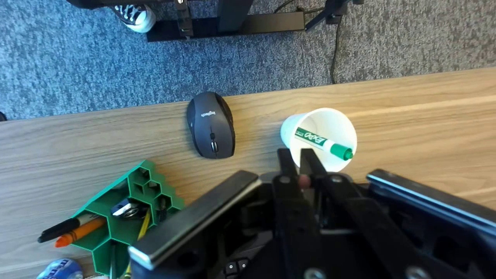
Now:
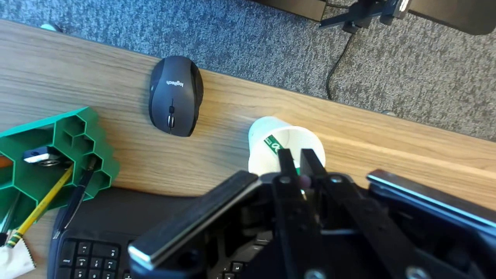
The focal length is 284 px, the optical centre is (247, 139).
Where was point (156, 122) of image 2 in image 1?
[203, 152]
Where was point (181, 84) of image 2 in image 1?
[213, 113]
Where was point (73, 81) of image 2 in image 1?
[128, 143]
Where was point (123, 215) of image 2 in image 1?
hidden
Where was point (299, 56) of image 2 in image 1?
[297, 65]
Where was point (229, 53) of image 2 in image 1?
[235, 86]
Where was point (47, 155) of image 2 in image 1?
[129, 205]
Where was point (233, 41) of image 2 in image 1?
[235, 75]
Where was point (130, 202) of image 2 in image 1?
hidden
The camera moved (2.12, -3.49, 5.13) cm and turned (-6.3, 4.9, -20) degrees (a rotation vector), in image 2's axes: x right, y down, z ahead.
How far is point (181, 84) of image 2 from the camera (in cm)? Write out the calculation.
In image 1: (213, 113)
Lens distortion: small
Corrected for the turn = (213, 113) rotated by (6.3, -4.9, 20) degrees = (205, 66)
Shift in x = 205 − 181 = 24 px
Pixels from centre = 205 − 247 = -42 px
Depth = (focal length × move right − pixels from centre × move ahead) / shift = (284 × 2.12 − (-42) × 5.13) / 24 = (602.08 − (-215.46)) / 24 = 817.54 / 24 = 34.1 cm
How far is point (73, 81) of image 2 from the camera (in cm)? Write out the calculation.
In image 1: (128, 143)
Lens distortion: small
Corrected for the turn = (128, 143) rotated by (6.3, -4.9, 20) degrees = (109, 64)
Shift in x = 109 − 73 = 36 px
Pixels from centre = 109 − 247 = -138 px
Depth = (focal length × move right − pixels from centre × move ahead) / shift = (284 × 2.12 − (-138) × 5.13) / 36 = (602.08 − (-707.94)) / 36 = 1310.02 / 36 = 36.4 cm
